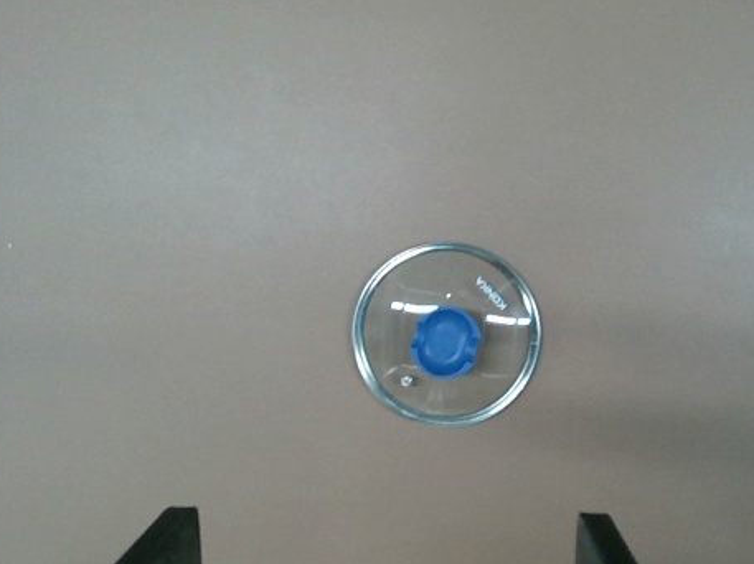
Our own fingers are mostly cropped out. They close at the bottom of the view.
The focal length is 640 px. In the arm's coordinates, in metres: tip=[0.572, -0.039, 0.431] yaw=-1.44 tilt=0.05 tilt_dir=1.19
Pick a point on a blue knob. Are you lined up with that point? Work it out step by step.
Blue knob: at (447, 335)
Going straight down, the gripper lands at: (436, 354)
Gap right in the image ~ 0.009 m
Gap up in the image ~ 0.016 m
Image right, in the arm's axes = (cos(yaw), sin(yaw)) = (cos(-1.44), sin(-1.44)) = (0.130, -0.991)
Image up, in the arm's axes = (-sin(yaw), cos(yaw)) = (0.991, 0.130)
Move = gap right * image right + gap up * image up = 0.009 * (0.130, -0.991) + 0.016 * (0.991, 0.130) = (0.017, -0.007) m
Goal = tip + move = (0.572, -0.039) + (0.017, -0.007) = (0.589, -0.046) m
Distance to move = sqrt(0.017**2 + (-0.007)**2) = 0.018 m
Lined up (within 0.02 m)? 0.018 < 0.02, so yes
